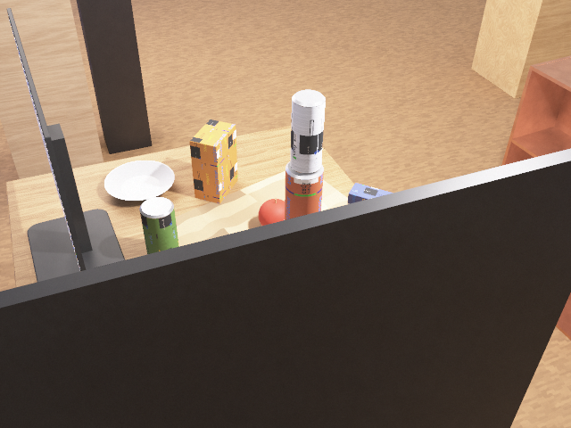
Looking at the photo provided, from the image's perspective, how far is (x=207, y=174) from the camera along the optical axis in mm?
1346

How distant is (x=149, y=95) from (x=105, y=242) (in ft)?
7.034

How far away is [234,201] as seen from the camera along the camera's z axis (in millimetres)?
1398

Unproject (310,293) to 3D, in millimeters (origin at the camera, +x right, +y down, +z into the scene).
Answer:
(27, 86, 651)

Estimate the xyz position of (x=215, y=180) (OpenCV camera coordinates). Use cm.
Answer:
(-15.6, -7.4, 134.9)

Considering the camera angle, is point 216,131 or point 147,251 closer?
point 147,251

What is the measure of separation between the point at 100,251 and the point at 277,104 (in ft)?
6.869

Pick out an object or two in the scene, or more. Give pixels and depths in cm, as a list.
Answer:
- can [159, 225]: 117.1 cm

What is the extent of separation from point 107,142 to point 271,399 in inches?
88.42

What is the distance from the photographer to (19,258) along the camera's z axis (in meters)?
1.239

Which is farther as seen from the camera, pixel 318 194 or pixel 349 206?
pixel 318 194

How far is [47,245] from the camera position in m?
1.255

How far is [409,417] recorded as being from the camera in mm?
919

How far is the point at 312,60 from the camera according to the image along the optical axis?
3.638 m

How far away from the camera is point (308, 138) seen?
97.4 centimetres

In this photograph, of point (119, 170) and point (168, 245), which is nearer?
point (168, 245)

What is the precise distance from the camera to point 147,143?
2852mm

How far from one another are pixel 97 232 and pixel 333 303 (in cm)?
76.5
